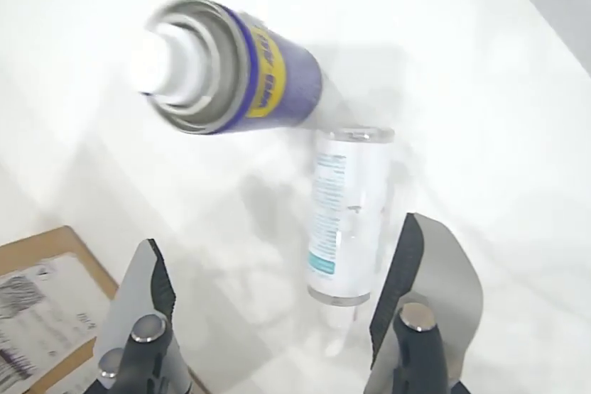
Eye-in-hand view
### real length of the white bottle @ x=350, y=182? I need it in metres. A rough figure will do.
0.09 m.

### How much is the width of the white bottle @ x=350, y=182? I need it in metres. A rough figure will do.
0.03 m.

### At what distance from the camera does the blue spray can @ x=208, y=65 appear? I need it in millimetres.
104 mm.

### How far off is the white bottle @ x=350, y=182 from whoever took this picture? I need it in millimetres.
159 mm.

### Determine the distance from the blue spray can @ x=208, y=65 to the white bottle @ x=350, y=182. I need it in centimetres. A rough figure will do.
8 cm.

